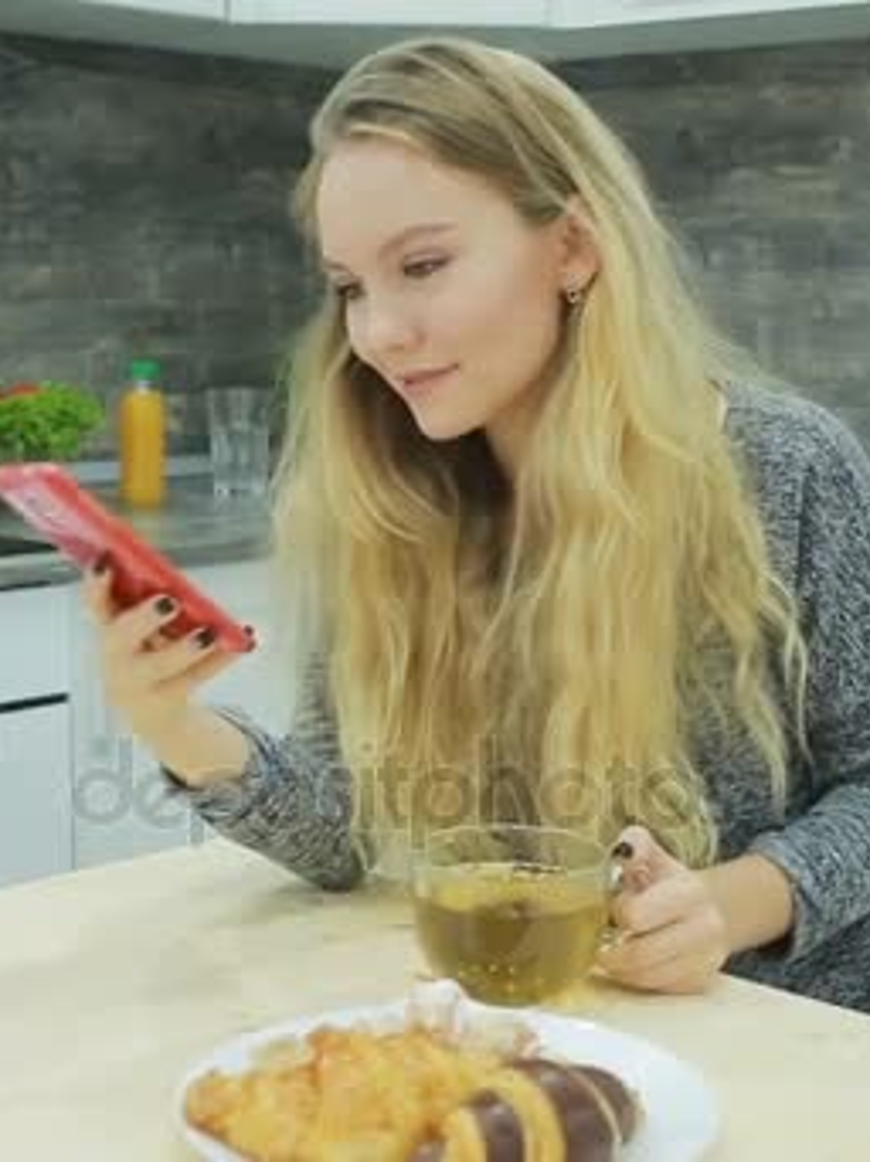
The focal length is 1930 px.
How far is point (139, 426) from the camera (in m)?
2.963
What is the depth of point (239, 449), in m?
3.053
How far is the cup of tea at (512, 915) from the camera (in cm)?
105.3
